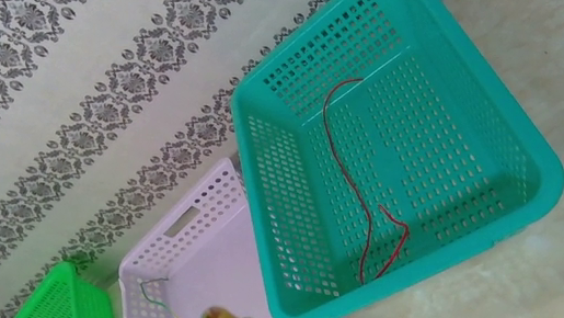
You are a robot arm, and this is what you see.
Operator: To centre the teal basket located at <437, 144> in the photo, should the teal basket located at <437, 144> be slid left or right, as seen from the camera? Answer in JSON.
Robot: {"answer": "left"}
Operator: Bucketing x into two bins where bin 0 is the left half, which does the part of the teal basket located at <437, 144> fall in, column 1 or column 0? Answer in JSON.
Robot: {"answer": "column 1"}
